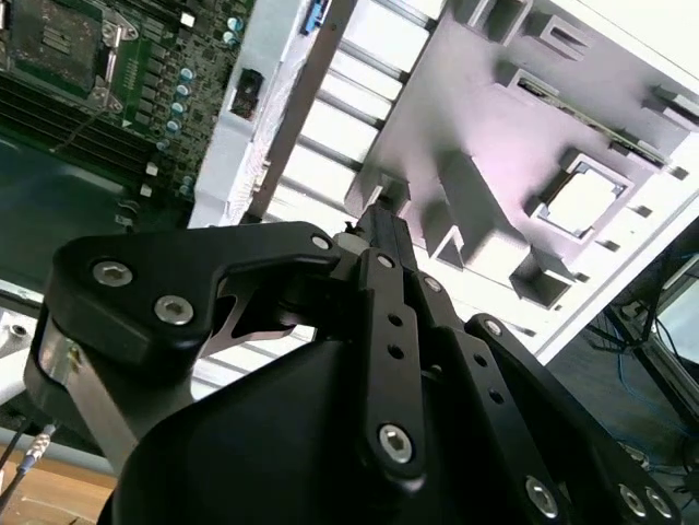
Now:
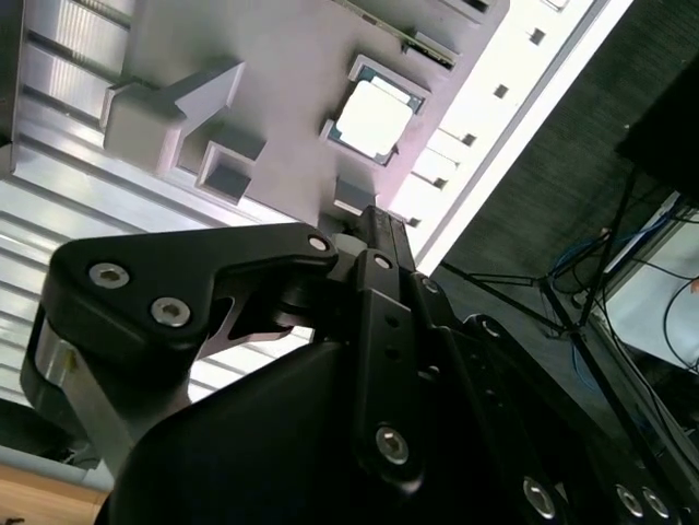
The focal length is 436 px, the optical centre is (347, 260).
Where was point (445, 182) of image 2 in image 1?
[618, 246]
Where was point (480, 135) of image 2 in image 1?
[655, 209]
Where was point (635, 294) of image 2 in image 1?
[687, 308]
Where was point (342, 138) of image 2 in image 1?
[549, 217]
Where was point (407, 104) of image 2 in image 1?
[612, 191]
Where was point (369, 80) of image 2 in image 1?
[583, 172]
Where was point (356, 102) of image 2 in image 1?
[569, 189]
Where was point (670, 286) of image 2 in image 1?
out of view
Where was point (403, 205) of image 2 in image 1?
[581, 265]
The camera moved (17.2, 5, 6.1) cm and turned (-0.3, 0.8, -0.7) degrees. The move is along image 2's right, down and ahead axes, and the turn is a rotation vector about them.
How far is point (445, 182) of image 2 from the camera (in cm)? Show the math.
Same point in image 1: (618, 246)
Lens distortion: small
Corrected for the turn = (618, 246) rotated by (0.3, -0.8, 0.7) degrees = (610, 247)
Shift in x = 610 - 445 = 165 px
Pixels from centre = 610 - 347 = 263 px
Depth = (focal length * move right - pixels from centre * move ahead) / shift = (436 * 17.2 - 263 * 6.1) / 165 = (7499.2 - 1604.3) / 165 = 5894.9 / 165 = 35.7 cm
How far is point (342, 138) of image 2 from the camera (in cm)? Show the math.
Same point in image 1: (549, 217)
Lens distortion: small
Corrected for the turn = (549, 217) rotated by (0.3, -0.8, 0.7) degrees = (542, 217)
Shift in x = 542 - 342 = 200 px
Pixels from centre = 542 - 347 = 195 px
Depth = (focal length * move right - pixels from centre * move ahead) / shift = (436 * 17.2 - 195 * 6.1) / 200 = (7499.2 - 1189.5) / 200 = 6309.7 / 200 = 31.5 cm
